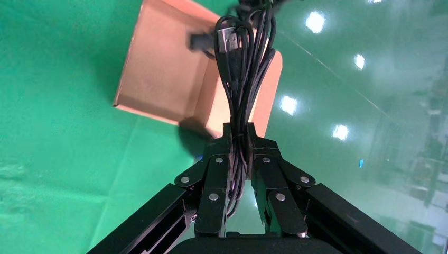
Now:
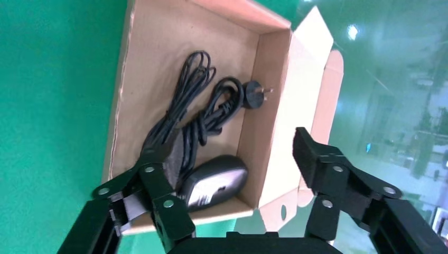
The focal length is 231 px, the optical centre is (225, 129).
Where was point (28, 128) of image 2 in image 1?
[83, 58]
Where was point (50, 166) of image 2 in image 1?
[90, 79]
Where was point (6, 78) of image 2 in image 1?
[78, 34]
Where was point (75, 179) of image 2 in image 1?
[101, 88]
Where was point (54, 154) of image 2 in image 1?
[92, 73]
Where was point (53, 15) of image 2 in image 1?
[100, 9]
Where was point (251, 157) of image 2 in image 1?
[203, 101]
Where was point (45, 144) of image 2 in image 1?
[89, 67]
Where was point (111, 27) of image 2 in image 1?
[126, 16]
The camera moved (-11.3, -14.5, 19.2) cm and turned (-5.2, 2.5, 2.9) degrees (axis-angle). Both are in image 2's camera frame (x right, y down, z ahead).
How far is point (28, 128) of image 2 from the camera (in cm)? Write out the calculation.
Same point in image 1: (83, 58)
Lens distortion: small
With the camera's turn undone = (83, 58) rotated by (5.2, -2.5, -2.9) degrees = (60, 40)
Shift in y = 40 - 128 = -88 px
Pixels from centre = 40 - 129 = -89 px
Depth = (focal length * move down - pixels from centre * move ahead) / shift = (231 * (-14.5) - (-89) * 19.2) / (-88) = (-3349.5 - (-1708.8)) / (-88) = -1640.7 / (-88) = 18.6 cm
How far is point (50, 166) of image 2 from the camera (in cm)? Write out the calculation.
Same point in image 1: (90, 79)
Lens distortion: small
With the camera's turn undone = (90, 79) rotated by (5.2, -2.5, -2.9) degrees = (70, 62)
Shift in y = 62 - 166 = -104 px
Pixels from centre = 62 - 129 = -67 px
Depth = (focal length * move down - pixels from centre * move ahead) / shift = (231 * (-14.5) - (-67) * 19.2) / (-104) = (-3349.5 - (-1286.4)) / (-104) = -2063.1 / (-104) = 19.8 cm
